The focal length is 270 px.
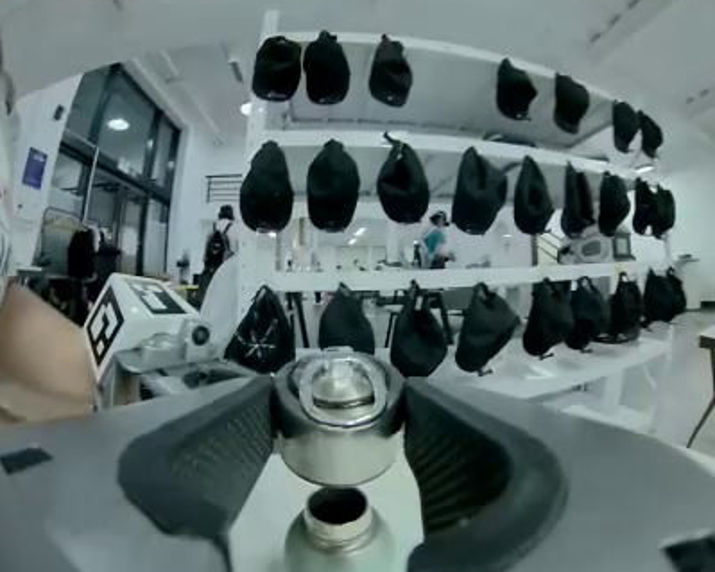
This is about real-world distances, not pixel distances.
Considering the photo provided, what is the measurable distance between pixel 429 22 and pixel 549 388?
219.8 cm

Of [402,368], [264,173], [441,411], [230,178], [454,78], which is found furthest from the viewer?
[230,178]

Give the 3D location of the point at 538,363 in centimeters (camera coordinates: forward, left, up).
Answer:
(100.0, -73.1, -33.0)

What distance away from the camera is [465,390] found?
3.96 inches

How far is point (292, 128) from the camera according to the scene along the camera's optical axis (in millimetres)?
1242

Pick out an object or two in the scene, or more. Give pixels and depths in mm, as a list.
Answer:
- freed lid [337,431]: 102 mm

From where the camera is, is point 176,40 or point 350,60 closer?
point 350,60

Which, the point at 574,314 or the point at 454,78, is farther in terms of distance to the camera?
the point at 454,78

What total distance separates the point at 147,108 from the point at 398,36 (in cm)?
577.5

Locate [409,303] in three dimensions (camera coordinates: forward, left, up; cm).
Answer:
(72.9, -13.9, -5.0)

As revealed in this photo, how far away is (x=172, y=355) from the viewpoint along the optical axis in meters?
0.189

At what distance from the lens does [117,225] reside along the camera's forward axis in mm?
3535

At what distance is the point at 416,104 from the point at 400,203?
808 millimetres

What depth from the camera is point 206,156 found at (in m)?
5.711

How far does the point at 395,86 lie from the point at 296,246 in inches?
22.81

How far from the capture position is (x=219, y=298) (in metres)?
1.188

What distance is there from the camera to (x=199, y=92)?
3.986m

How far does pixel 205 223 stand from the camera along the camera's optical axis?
18.802 feet
